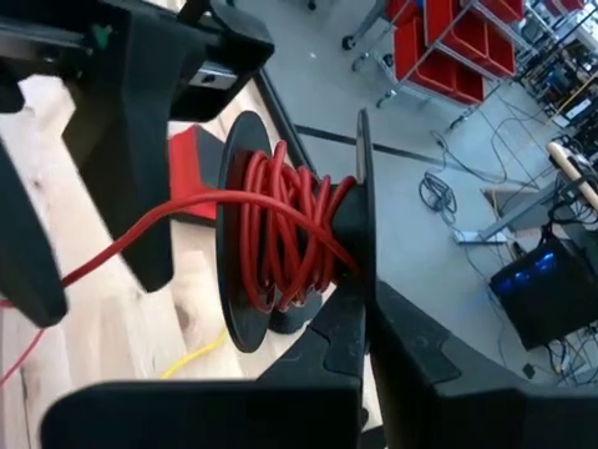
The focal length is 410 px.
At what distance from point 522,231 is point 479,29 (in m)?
1.570

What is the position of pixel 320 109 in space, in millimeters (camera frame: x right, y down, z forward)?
(141, -720, 2521)

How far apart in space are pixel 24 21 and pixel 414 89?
131.07 inches

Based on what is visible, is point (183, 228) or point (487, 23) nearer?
point (183, 228)

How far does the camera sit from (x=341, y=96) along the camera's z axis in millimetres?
2811

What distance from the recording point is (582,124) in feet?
14.204

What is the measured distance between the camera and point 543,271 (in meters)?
2.173

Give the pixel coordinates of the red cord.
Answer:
[283,237]

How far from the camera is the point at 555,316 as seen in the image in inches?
83.47

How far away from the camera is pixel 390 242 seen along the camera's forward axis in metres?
2.085

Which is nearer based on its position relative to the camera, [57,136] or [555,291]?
[57,136]

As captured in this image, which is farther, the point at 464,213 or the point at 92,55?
the point at 464,213

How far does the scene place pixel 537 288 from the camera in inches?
86.23

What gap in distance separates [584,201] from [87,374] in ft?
7.509

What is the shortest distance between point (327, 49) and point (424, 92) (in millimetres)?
847

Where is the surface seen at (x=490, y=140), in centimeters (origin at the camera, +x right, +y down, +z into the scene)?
(201.3, -88.4, 409.1)

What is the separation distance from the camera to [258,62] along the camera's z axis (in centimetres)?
17.8

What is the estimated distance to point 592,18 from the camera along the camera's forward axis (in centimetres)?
415.7
